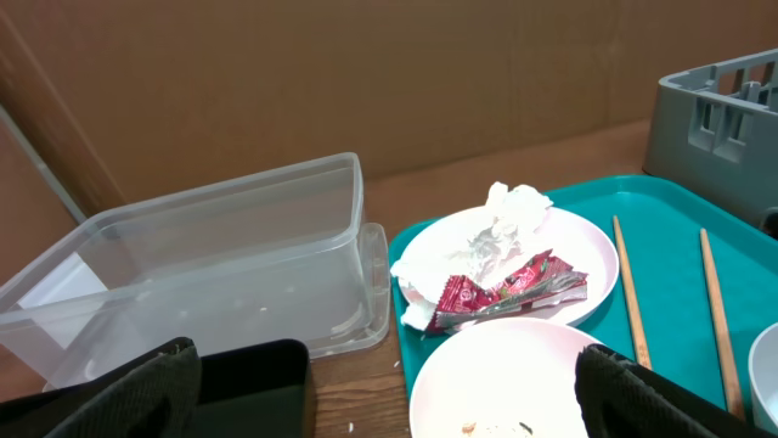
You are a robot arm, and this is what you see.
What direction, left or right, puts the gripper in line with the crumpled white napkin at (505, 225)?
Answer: right
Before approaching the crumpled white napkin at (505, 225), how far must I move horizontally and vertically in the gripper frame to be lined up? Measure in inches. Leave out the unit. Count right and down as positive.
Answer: (4.0, 3.4)
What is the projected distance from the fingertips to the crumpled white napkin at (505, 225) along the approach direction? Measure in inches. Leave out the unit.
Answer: 9.6
